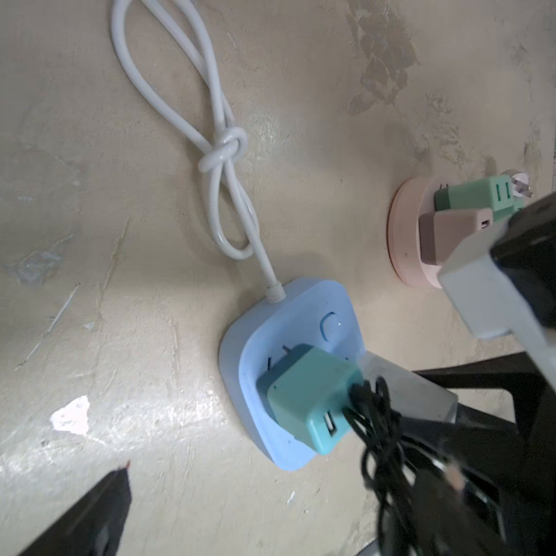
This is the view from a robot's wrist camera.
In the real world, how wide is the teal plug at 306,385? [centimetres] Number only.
4.6

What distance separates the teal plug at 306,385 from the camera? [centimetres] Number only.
16.3

